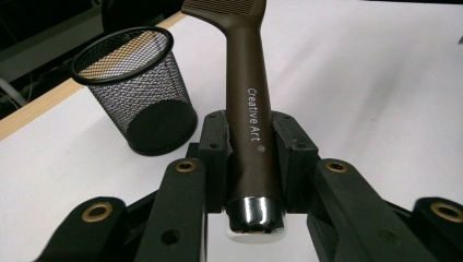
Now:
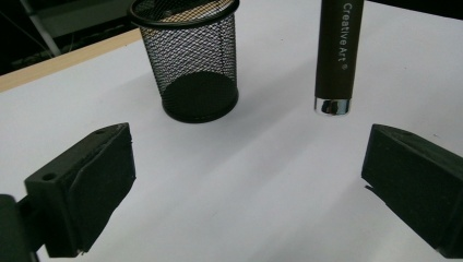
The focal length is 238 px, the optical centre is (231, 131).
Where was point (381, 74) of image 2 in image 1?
[325, 70]
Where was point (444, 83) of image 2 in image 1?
[379, 69]
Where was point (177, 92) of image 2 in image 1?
[138, 128]
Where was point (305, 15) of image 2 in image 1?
hidden
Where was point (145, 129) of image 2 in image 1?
[116, 170]
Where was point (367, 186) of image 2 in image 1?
hidden
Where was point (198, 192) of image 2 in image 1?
hidden
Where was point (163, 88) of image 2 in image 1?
[124, 130]
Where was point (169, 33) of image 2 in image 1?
[117, 84]
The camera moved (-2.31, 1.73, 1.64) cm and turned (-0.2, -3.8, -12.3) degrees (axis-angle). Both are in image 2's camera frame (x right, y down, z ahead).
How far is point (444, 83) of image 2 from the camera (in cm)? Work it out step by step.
In image 1: (379, 69)
Lens distortion: small
Without the rotation = (379, 69) rotated by (0.2, 3.8, 12.3) degrees = (412, 101)
Disparity in x = 412 - 444 = -32 px
Pixels from centre = 412 - 231 = 181 px
Depth = (focal length × move right - pixels from centre × move ahead) / disparity = (238 × (-2.31) - 181 × 1.64) / (-32) = (-549.78 - 296.84) / (-32) = -846.62 / (-32) = 26.5 cm
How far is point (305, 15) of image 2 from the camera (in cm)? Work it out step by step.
In image 1: hidden, so can't triangulate
Depth by eye ≈ 40.1 cm
